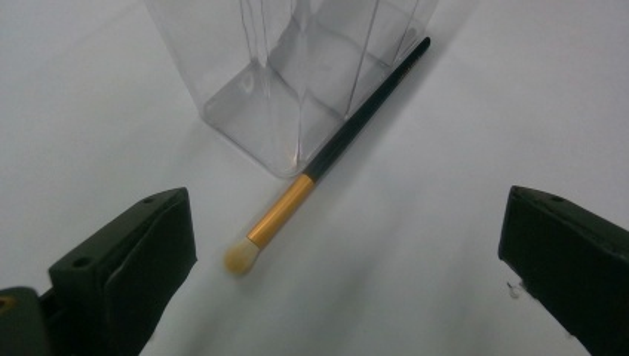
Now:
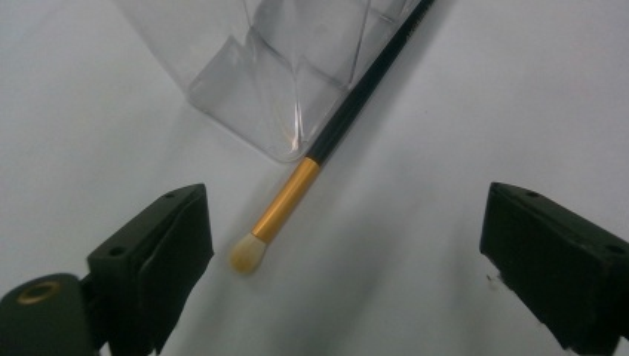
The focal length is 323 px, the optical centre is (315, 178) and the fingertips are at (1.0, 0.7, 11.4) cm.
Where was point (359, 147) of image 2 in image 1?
[351, 170]
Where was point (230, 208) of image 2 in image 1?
[228, 215]
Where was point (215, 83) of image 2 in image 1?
[228, 104]
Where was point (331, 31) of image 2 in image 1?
[333, 70]
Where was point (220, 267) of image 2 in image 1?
[213, 267]
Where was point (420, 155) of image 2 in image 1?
[406, 181]
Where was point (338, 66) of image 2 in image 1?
[337, 99]
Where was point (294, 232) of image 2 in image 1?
[286, 240]
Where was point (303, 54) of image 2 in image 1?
[308, 87]
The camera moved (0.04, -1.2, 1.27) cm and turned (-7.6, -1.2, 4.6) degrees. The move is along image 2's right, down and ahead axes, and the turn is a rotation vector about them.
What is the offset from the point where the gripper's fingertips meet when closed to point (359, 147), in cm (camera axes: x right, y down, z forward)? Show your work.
Match in image 1: (351, 170)
Lens distortion: small
Without the rotation = (351, 170) rotated by (7.6, 1.2, -4.6) degrees = (356, 124)
Disparity in y = 124 - 147 = -23 px
Pixels from centre = 124 - 178 = -54 px
Depth = (focal length * move down - pixels from centre * move ahead) / disparity = (323 * (-1.2) - (-54) * 1.27) / (-23) = (-387.6 - (-68.58)) / (-23) = -319.02 / (-23) = 13.9 cm
Right of the camera = (x - centre x) * depth / focal length = (359 - 315) * 13.9 / 323 = 1.9 cm
Down from the camera = (y - centre y) * depth / focal length = (147 - 178) * 13.9 / 323 = -1.3 cm
From the fingertips = (right, down, depth) - fingertips = (1.9, -1.3, 13.9) - (1.0, 0.7, 11.4) = (0.9, -2.0, 2.5) cm
Between the fingers? no
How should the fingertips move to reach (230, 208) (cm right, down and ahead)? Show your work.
Match in image 1: (228, 215)
Lens distortion: small
Without the rotation = (228, 215) rotated by (7.6, 1.2, -4.6) degrees = (237, 178)
Disparity in y = 178 - 208 = -30 px
Pixels from centre = 178 - 178 = 0 px
Depth = (focal length * move down - pixels from centre * move ahead) / disparity = (323 * (-1.2) - 0 * 1.27) / (-30) = (-387.6 - 0) / (-30) = -387.6 / (-30) = 12.9 cm
Right of the camera = (x - centre x) * depth / focal length = (230 - 315) * 12.9 / 323 = -3.4 cm
Down from the camera = (y - centre y) * depth / focal length = (208 - 178) * 12.9 / 323 = 1.2 cm
From the fingertips = (right, down, depth) - fingertips = (-3.4, 1.2, 12.9) - (1.0, 0.7, 11.4) = (-4.4, 0.5, 1.5) cm
Between the fingers? maybe
